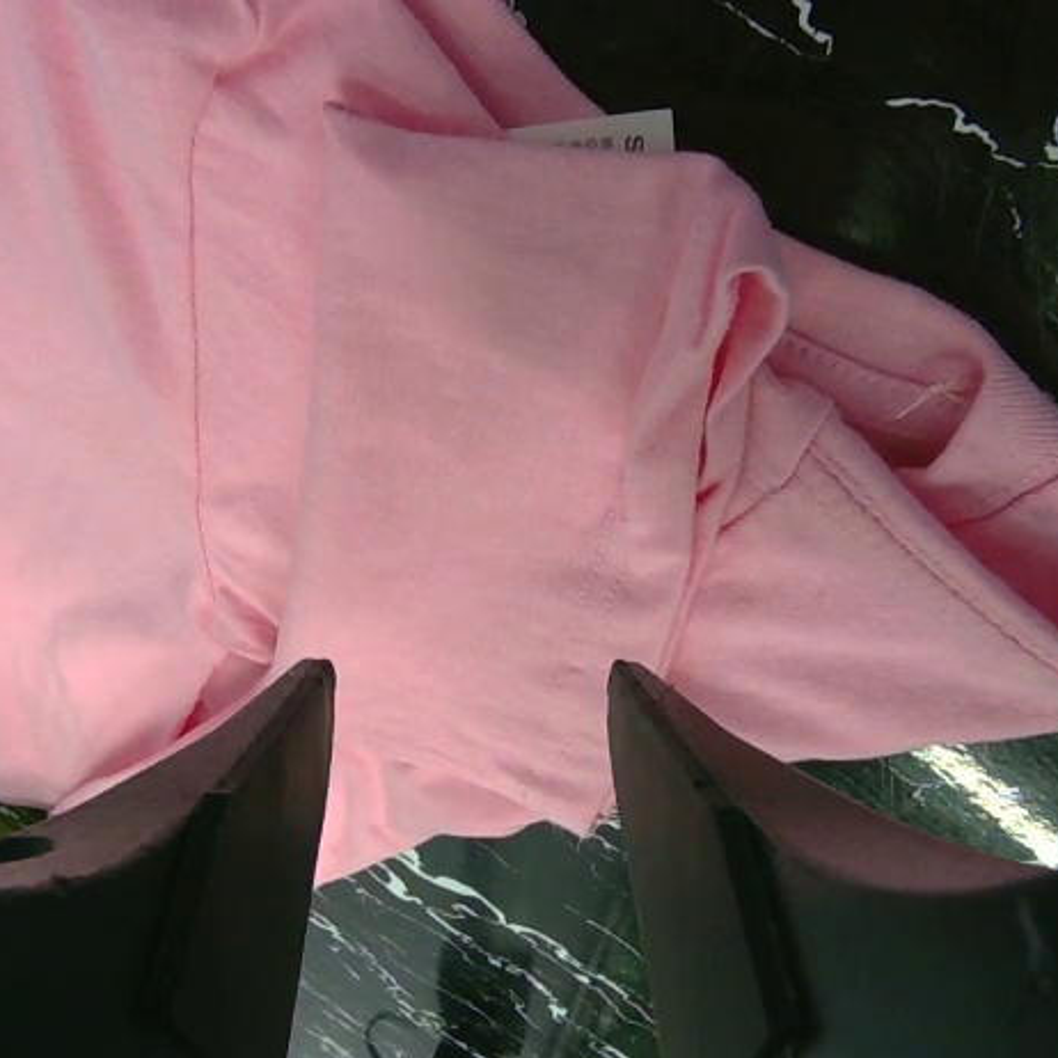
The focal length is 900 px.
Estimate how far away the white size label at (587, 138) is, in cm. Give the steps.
True span: about 2.1 cm
Edge pixels: (535, 143), (672, 130)
Span in pixels = sqrt((672 - 535)^2 + (143 - 130)^2) = 138 px
Distance from the camera = focal length * true span / span in pixels = 900 * 2.1 / 138 = 13.7 cm
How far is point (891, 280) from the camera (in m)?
0.133
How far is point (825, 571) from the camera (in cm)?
16.1
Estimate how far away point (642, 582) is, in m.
0.181
